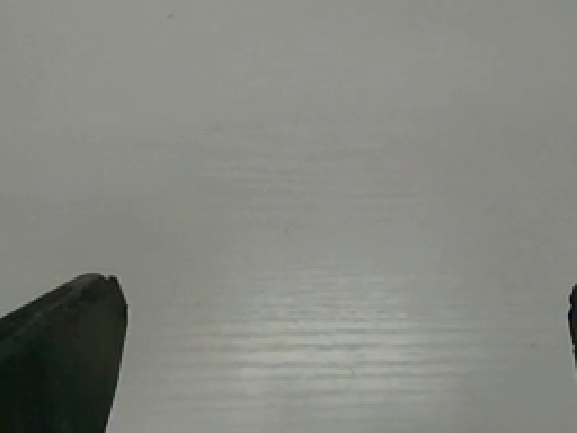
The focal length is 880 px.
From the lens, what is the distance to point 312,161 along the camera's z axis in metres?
0.307

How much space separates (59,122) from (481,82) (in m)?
0.150

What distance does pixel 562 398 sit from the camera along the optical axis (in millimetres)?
280

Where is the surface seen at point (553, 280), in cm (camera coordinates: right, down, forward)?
(8.9, 2.1, 28.8)

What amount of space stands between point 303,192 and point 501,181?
68 mm

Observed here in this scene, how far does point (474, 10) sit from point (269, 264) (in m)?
0.117

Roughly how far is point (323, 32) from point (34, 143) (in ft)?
0.358

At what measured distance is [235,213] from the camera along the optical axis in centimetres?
30.6

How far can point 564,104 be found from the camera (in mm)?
301

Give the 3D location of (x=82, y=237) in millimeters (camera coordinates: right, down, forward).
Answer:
(-70, 7, 311)

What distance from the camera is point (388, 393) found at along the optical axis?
287mm

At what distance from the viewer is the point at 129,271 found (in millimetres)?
306

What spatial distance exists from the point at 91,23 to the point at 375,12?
0.104m

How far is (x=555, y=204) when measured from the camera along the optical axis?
0.294 m

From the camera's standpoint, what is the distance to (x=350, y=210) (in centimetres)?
30.2

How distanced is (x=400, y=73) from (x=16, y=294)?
0.152m

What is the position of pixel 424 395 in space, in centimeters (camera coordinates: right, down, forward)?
(4.5, 5.8, 28.6)

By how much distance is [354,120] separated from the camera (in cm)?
30.9
